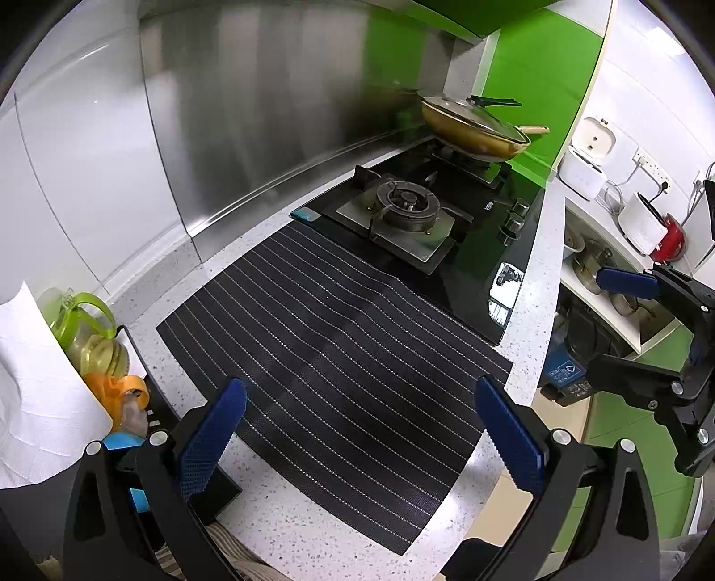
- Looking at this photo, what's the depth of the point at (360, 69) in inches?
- 16.2 in
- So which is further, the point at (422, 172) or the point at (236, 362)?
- the point at (422, 172)
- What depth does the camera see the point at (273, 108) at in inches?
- 13.5 in
